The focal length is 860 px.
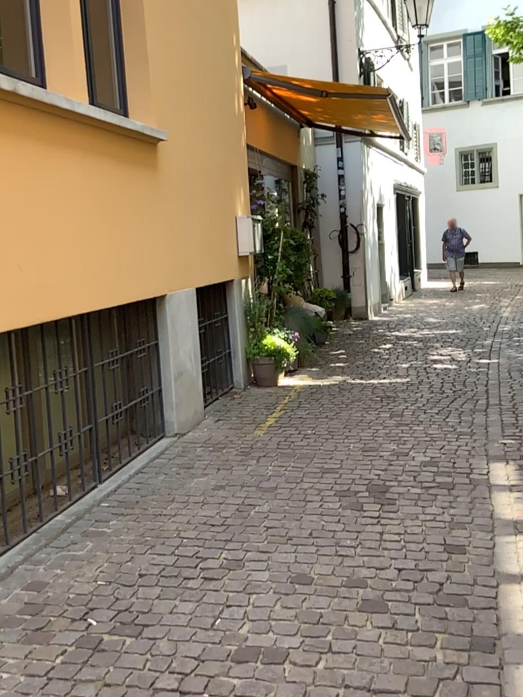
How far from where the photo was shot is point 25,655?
9.61ft

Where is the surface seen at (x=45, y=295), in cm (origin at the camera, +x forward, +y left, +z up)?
(407, 102, 25)

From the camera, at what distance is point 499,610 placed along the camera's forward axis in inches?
122

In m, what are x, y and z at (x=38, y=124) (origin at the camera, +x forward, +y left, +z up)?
(4.03, 1.06, 1.06)

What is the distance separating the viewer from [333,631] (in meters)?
3.01

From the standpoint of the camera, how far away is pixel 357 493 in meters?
4.49

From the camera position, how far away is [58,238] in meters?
4.22

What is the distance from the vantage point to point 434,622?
3044mm

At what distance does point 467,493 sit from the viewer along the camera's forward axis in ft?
14.4

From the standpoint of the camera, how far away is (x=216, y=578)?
349 cm

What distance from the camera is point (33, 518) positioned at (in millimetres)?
4194
